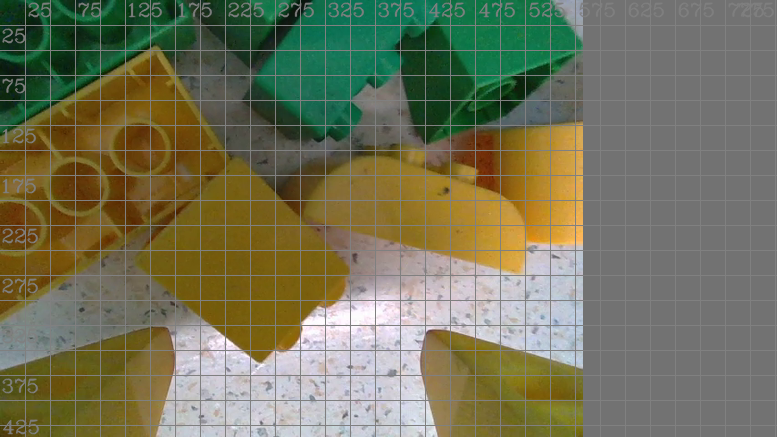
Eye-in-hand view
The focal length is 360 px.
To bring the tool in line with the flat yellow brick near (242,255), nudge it left.
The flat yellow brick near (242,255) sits 3.1 in from the camera.
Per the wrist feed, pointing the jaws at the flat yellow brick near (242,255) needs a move up.
